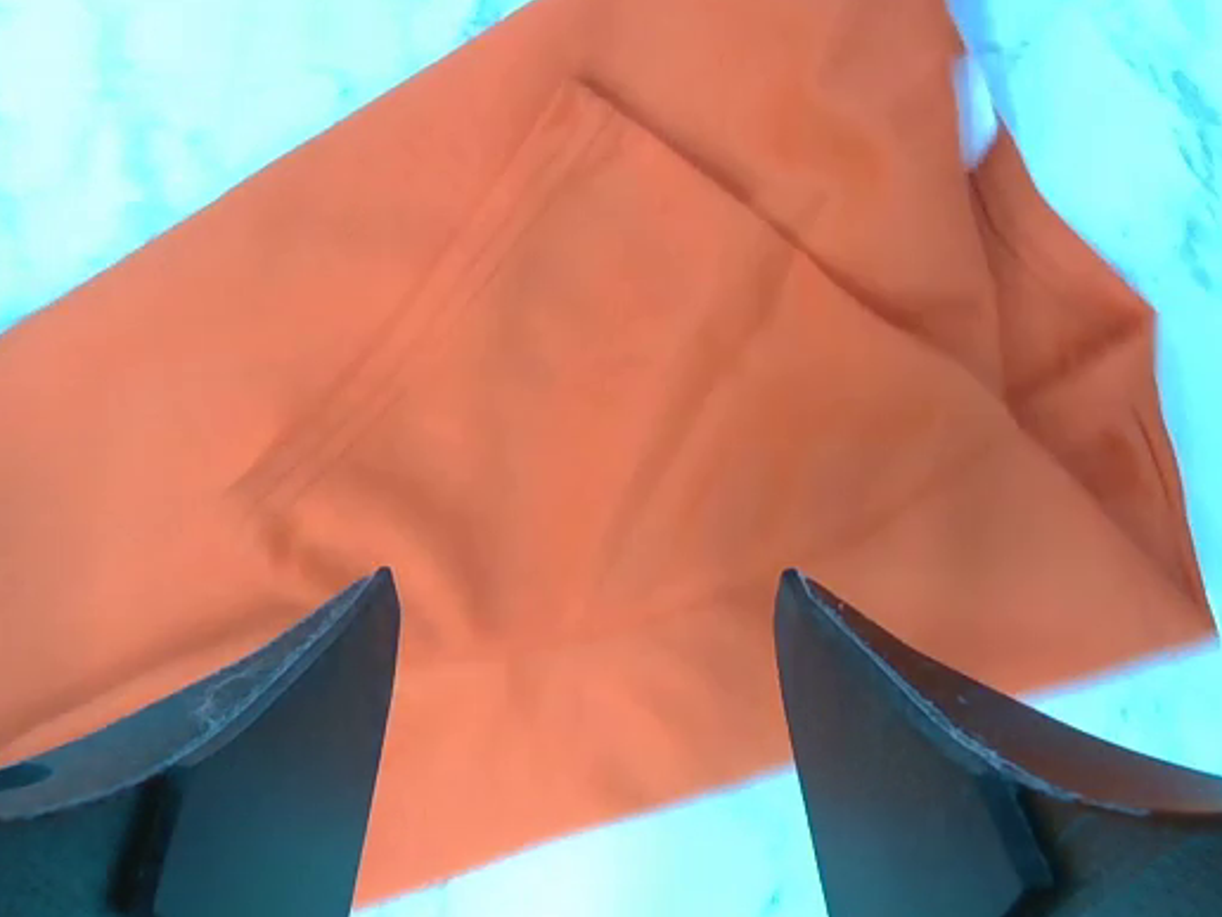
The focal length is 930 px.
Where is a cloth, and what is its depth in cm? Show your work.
Pixel: (650, 311)
Endpoints: (358, 115), (580, 825)
Size in pixels = sqrt((580 - 358)^2 + (825 - 115)^2) = 744 px
Actual size: about 20.4 cm
Depth = focal length * actual size / size in pixels = 930 * 20.4 / 744 = 25.5 cm
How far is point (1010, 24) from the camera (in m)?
0.215
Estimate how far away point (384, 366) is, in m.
0.257
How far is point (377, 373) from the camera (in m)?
0.257
